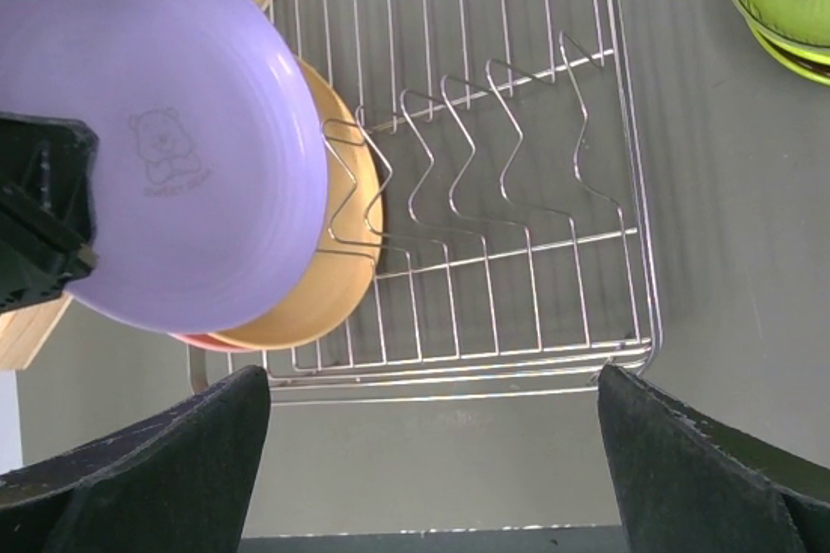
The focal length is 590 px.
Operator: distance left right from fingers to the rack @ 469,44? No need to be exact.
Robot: 2 centimetres to the right
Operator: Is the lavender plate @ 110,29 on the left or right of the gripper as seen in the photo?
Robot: Left
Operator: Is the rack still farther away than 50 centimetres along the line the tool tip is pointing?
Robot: No
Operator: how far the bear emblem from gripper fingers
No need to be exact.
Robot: 24 centimetres
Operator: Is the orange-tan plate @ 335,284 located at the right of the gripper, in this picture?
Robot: No
